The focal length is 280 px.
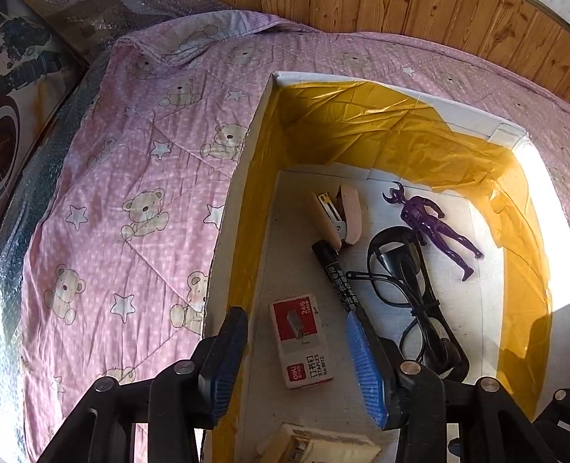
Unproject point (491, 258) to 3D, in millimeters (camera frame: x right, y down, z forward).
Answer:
(206, 25, 221)

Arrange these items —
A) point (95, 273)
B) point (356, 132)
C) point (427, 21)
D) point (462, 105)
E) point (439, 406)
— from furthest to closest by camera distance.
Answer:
point (427, 21) → point (95, 273) → point (356, 132) → point (462, 105) → point (439, 406)

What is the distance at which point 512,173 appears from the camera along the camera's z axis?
19.0cm

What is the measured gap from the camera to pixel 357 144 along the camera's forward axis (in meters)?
0.230

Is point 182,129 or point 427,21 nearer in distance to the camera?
point 182,129

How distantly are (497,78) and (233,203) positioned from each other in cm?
64.0

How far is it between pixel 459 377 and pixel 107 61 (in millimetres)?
634

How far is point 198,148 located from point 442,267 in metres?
0.292

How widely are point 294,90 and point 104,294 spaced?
0.252m

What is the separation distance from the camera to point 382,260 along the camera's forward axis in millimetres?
218

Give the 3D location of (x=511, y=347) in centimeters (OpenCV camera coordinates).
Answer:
(19.1, 9.7, 16.2)

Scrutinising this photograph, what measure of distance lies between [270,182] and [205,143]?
0.124 metres

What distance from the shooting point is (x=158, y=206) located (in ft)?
0.893

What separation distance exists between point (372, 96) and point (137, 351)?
0.287 m

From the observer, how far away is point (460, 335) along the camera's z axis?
0.208 meters

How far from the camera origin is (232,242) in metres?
0.142

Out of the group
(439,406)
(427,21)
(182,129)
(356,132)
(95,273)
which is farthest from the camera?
(427,21)

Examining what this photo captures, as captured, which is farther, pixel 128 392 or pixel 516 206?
pixel 516 206

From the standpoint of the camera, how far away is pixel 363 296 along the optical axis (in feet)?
0.744

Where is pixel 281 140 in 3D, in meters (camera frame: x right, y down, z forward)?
(-0.003, -0.078, 0.231)

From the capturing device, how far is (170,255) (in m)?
0.248

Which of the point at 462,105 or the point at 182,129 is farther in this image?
the point at 182,129

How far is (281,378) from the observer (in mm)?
201
